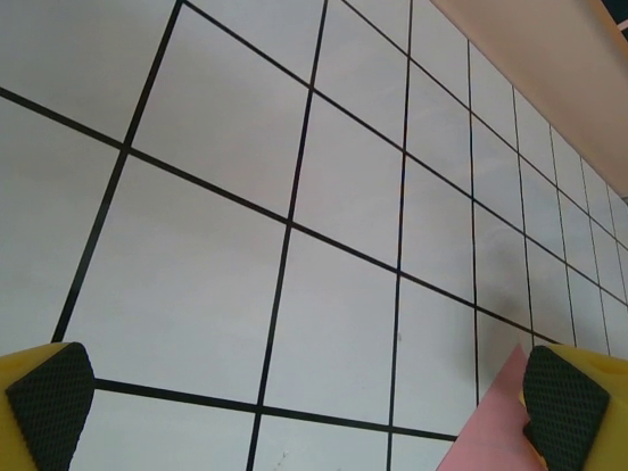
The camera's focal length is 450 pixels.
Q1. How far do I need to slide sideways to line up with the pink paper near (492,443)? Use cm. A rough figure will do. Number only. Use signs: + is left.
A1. -14

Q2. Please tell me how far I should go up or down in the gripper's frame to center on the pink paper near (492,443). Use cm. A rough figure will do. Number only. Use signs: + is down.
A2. 24

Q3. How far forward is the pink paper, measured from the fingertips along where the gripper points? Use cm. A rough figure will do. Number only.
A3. 15

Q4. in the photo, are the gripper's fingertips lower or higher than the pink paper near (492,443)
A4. higher

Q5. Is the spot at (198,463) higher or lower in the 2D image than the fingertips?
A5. lower

